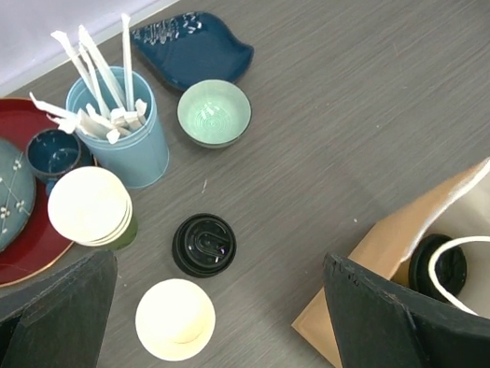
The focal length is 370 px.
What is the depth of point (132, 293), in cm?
52.7
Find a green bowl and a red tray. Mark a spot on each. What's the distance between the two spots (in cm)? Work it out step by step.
Green bowl: pixel (214, 107), depth: about 58.3 cm
Red tray: pixel (13, 120), depth: about 59.5 cm
Difference in the image plane: about 32.9 cm
Depth difference = 59.5 - 58.3 = 1.2 cm
Straight-line distance = sqrt(difference in the image plane^2 + depth difference^2) = sqrt(32.9^2 + 1.2^2) = 32.9 cm
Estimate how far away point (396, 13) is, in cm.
68.4
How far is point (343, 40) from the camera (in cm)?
66.3
